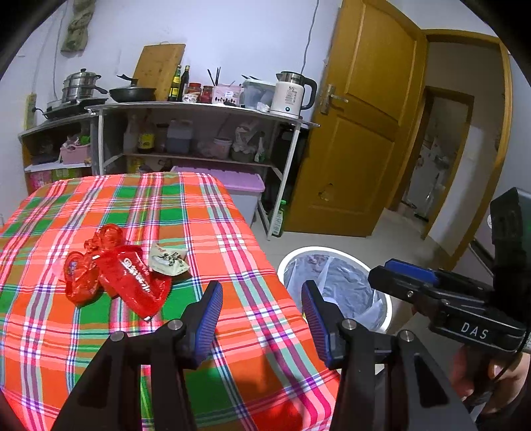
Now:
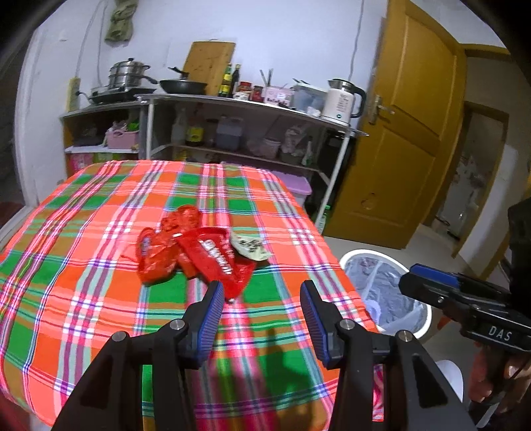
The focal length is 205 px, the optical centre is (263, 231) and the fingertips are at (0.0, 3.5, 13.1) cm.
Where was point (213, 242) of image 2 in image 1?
[130, 260]
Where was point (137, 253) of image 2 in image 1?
[65, 277]
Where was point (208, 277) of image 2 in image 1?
[126, 296]
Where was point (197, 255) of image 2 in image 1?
[114, 275]
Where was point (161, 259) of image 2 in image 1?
[85, 282]
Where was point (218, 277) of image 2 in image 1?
[135, 295]
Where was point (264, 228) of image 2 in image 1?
[191, 237]
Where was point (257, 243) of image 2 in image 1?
[176, 256]
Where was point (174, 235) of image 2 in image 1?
[94, 257]
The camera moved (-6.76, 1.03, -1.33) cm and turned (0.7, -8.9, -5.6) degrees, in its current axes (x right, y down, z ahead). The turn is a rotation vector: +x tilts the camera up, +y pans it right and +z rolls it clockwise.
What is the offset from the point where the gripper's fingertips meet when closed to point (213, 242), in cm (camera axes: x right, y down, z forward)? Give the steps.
Same point in image 1: (130, 260)
Lens distortion: too large to triangulate
Depth by eye ~ 24.2 cm
Right of the camera = (x - centre x) * depth / focal length = (213 - 263) * 24.2 / 205 = -5.9 cm
Down from the camera = (y - centre y) * depth / focal length = (242 - 231) * 24.2 / 205 = 1.3 cm
From the fingertips = (right, down, depth) - fingertips = (-5.9, 1.3, 24.2) - (0.0, 3.5, 13.1) = (-5.9, -2.2, 11.1) cm
Would the fingertips close on that exact spot? no
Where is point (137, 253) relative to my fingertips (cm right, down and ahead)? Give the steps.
Same point in image 1: (65, 277)
Lens distortion: too large to triangulate
Depth by eye ~ 19.1 cm
Right of the camera ~ -13.6 cm
Down from the camera ~ 2.3 cm
From the fingertips = (right, down, depth) - fingertips = (-13.6, 2.3, 19.1) - (0.0, 3.5, 13.1) = (-13.6, -1.2, 6.0) cm
Would the fingertips close on that exact spot? no
